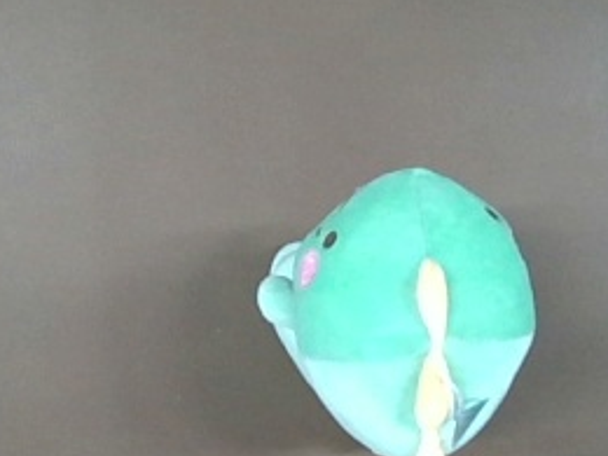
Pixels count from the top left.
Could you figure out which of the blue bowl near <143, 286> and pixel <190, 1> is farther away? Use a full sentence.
I don't see any blue bowl in this image.
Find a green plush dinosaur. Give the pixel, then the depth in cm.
<410, 316>, 36 cm
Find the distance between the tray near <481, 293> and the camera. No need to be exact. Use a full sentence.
I don't see any tray in this image.
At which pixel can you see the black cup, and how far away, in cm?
This image doesn't seem to have a black cup in it.
